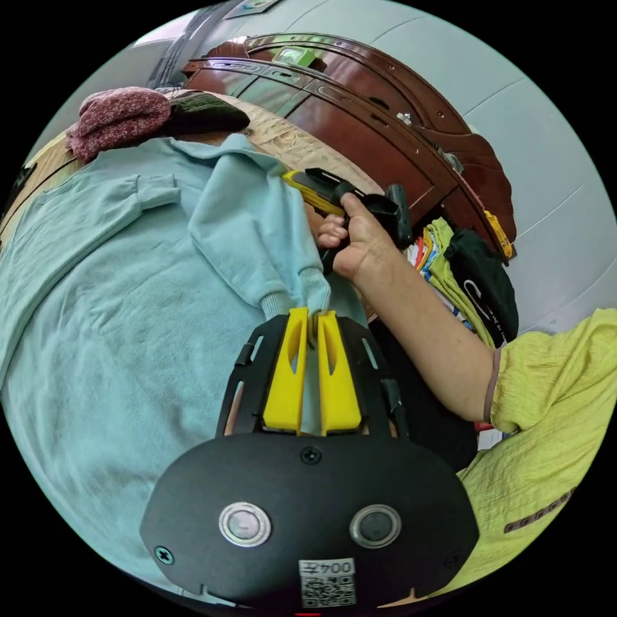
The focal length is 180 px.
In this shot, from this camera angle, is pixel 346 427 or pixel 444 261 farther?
pixel 444 261

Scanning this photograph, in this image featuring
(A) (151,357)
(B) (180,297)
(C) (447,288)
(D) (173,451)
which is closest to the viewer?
(D) (173,451)

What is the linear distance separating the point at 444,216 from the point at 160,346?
0.869 meters

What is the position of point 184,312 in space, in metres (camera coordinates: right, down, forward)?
(-0.139, -0.002, 0.172)

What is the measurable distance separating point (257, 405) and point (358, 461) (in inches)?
1.68

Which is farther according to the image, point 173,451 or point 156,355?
point 156,355

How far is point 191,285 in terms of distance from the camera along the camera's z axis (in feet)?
0.623

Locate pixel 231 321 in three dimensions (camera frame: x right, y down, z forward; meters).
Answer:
(-0.090, 0.009, 0.195)

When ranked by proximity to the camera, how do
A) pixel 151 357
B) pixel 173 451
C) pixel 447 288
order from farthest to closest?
pixel 447 288 → pixel 151 357 → pixel 173 451

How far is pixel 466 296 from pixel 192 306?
0.632 metres

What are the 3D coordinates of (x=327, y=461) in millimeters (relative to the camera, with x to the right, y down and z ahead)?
(5, 44, 44)

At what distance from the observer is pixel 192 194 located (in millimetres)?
229

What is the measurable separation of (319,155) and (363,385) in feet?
2.348

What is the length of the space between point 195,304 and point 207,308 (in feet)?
0.053

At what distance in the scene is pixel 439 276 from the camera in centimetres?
41.5

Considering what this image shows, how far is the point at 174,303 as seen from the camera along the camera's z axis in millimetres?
170

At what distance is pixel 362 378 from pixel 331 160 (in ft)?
2.290

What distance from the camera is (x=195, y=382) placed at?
5.80 inches

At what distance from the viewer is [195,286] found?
191mm

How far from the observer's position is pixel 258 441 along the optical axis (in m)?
0.048

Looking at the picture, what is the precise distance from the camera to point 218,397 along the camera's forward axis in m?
0.153

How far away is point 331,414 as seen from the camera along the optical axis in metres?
0.064

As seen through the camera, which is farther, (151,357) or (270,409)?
(151,357)
